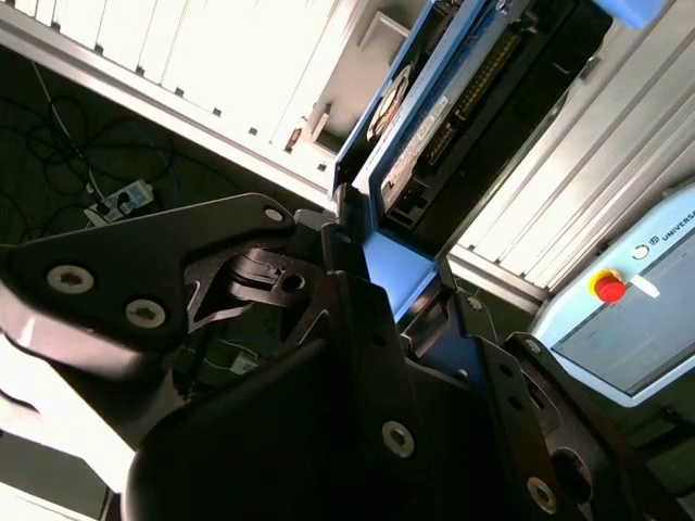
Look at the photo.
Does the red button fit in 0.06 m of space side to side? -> Yep.
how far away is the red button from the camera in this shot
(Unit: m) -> About 0.470 m.
